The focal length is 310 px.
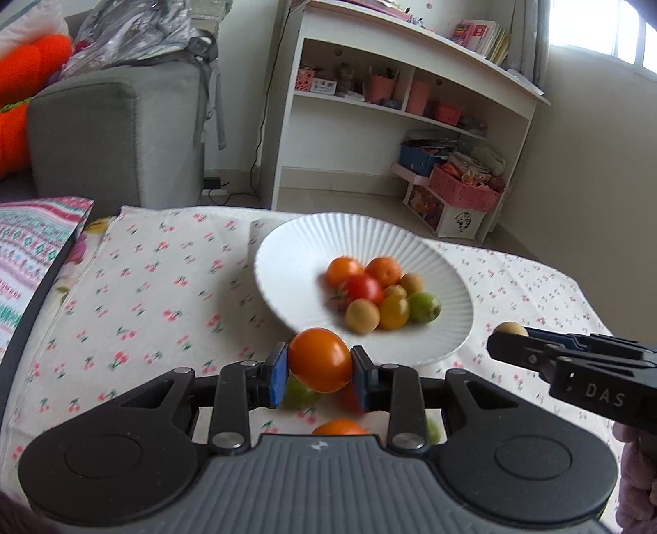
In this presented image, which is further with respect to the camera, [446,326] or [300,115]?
[300,115]

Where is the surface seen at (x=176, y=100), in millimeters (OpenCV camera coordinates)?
(-245, -310, 416)

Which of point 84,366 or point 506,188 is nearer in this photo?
point 84,366

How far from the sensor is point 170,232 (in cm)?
32.8

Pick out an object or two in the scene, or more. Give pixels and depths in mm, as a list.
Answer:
- white ribbed plate [288, 251]: 294 mm
- orange tomato [319, 360]: 133 mm

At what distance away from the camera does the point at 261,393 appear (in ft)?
0.334

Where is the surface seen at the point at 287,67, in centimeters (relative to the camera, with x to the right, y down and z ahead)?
(-9.0, -59.9, 70.5)

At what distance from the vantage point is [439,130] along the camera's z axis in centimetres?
123.9

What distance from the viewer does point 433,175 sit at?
3.837 feet

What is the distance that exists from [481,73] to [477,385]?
3.598 feet

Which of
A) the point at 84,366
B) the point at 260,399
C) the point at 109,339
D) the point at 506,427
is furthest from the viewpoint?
the point at 109,339

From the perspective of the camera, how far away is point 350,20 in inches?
23.06

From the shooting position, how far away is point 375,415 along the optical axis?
0.694 ft

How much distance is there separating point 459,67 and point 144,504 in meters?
1.102

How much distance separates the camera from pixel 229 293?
282 millimetres

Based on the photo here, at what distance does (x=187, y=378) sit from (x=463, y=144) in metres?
1.451

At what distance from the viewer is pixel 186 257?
0.308 metres

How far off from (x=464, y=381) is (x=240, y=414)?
6.9 centimetres
